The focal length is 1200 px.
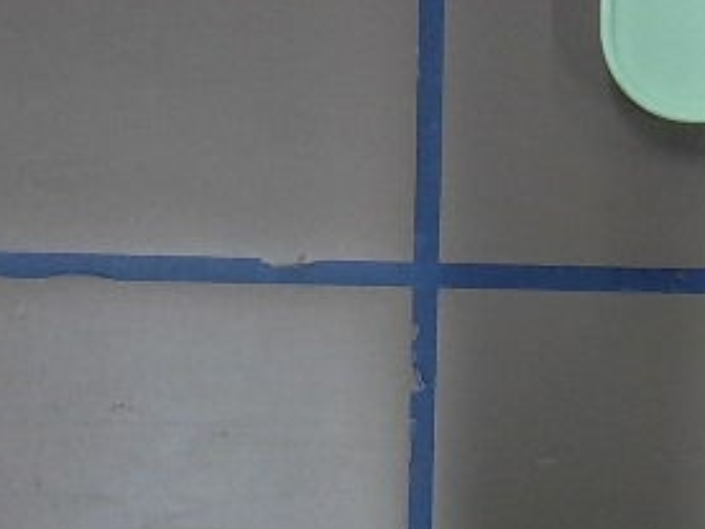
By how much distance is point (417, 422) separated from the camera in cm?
46.6

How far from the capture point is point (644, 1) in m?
0.448

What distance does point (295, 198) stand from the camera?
465mm

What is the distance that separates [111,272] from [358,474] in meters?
0.122

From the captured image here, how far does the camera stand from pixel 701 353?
454mm

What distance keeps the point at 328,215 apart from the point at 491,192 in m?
0.063

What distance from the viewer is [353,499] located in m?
0.470

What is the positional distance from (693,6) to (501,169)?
0.308ft

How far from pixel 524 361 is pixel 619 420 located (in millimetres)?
44

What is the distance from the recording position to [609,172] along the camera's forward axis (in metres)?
0.454

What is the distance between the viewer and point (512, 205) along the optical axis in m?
0.458

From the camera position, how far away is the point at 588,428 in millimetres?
460

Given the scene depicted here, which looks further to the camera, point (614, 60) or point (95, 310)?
point (95, 310)

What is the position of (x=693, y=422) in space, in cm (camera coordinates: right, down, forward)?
(13.4, 6.2, 45.6)

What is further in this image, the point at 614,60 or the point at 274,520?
the point at 274,520

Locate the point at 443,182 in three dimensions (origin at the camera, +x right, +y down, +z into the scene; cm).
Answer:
(3.5, -3.1, 46.0)

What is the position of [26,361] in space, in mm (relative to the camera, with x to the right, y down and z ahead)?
(-123, 38, 478)

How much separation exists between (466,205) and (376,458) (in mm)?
105

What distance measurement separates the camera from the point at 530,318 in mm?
460

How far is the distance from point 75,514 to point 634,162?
257mm
